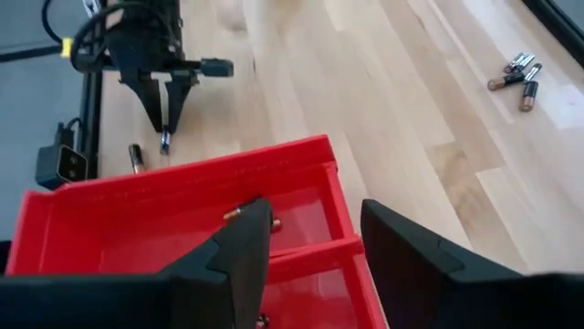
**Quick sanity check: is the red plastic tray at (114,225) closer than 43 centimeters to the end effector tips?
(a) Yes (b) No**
a

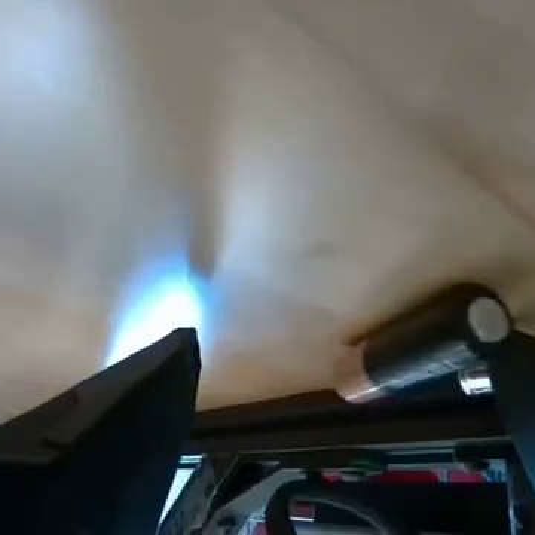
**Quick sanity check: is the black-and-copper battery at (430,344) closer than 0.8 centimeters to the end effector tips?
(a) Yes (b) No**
b

